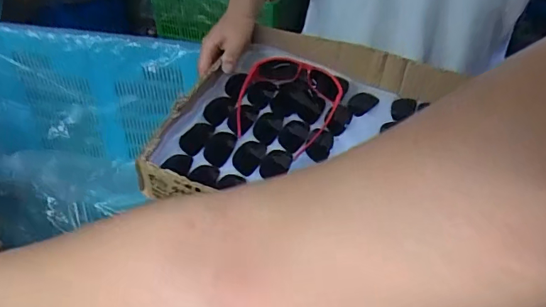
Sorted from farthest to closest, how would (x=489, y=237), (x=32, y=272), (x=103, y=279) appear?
(x=32, y=272)
(x=103, y=279)
(x=489, y=237)

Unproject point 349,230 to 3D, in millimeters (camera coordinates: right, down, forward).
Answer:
(35, 35, 204)

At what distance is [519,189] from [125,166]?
1071mm

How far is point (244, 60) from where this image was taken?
2.131 feet

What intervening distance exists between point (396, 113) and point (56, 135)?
0.836m

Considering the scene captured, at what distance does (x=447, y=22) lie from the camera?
63.2 centimetres

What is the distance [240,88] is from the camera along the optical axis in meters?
0.629

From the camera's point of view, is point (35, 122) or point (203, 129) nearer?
point (203, 129)

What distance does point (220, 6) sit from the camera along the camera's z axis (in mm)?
2064

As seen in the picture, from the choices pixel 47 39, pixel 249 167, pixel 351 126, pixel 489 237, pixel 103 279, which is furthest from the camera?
pixel 47 39

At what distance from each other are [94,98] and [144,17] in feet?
3.947

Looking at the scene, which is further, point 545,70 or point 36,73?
point 36,73

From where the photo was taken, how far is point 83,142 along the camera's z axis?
1.115m

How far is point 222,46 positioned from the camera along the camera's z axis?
620 millimetres

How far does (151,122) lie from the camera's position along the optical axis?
3.624 feet

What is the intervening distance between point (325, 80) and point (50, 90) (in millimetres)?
725

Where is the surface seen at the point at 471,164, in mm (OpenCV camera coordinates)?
(86, 5, 190)

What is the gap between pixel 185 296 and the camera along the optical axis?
0.774 feet

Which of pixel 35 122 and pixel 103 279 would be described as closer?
pixel 103 279

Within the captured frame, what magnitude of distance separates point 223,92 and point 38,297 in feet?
1.298

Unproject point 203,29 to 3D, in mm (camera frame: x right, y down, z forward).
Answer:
(-338, -610, 2237)

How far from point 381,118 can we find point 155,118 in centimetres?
64.7

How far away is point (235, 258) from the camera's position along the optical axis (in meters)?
0.230
